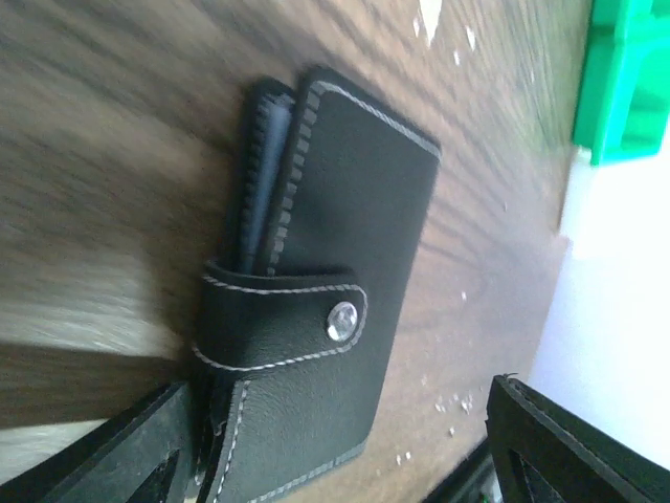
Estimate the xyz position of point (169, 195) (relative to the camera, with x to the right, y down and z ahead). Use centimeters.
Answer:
(-3.4, -1.2, 8.2)

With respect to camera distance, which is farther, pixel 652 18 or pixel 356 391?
pixel 652 18

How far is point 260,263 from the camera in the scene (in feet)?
0.291

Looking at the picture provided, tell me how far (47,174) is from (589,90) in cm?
47.5

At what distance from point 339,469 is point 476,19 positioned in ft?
0.677

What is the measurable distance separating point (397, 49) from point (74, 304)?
0.119m

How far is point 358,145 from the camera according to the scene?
101 mm

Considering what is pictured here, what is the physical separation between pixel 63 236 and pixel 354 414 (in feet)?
0.325

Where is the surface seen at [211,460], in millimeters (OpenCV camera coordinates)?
(-29, 46, 91)

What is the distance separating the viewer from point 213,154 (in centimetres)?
8.8

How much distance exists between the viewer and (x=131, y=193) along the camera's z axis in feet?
0.250

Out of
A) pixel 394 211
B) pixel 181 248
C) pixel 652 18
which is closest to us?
pixel 181 248

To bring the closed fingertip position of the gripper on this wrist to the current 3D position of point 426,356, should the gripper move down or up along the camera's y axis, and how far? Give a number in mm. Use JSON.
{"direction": "down", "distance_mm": 23}

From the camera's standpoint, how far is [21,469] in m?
0.072

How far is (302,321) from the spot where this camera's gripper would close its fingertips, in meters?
0.021

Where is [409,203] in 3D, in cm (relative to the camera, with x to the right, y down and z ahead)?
(2.2, -1.6, 12.7)

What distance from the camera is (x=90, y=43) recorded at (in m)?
0.065

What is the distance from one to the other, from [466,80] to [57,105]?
16.9 cm

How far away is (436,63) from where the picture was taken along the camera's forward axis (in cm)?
15.9

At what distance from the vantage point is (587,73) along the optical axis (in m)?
0.398

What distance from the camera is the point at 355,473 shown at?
0.629 feet

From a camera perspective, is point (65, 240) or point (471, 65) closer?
point (65, 240)

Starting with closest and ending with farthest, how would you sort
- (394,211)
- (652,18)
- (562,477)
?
(562,477) → (394,211) → (652,18)

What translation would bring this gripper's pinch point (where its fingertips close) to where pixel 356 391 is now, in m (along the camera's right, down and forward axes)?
(0.005, 0.008, 0.035)

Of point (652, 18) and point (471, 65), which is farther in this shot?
point (652, 18)

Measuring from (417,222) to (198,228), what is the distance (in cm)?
7.2

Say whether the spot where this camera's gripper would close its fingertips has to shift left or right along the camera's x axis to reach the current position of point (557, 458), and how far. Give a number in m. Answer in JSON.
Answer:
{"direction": "right", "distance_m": 0.034}
